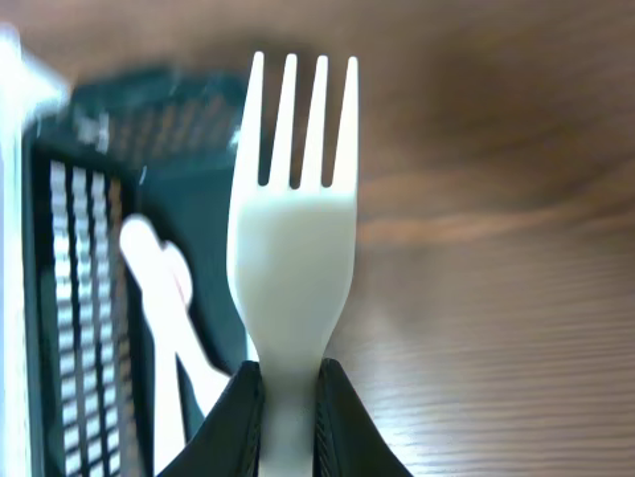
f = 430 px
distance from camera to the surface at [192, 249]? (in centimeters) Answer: 27.1 centimeters
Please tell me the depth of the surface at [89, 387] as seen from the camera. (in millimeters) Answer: 227 millimeters
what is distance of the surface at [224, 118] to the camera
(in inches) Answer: 8.9 inches
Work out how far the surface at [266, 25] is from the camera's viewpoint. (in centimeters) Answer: 27.8 centimeters
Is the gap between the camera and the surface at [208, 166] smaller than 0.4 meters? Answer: Yes
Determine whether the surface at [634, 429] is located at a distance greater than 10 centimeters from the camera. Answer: Yes
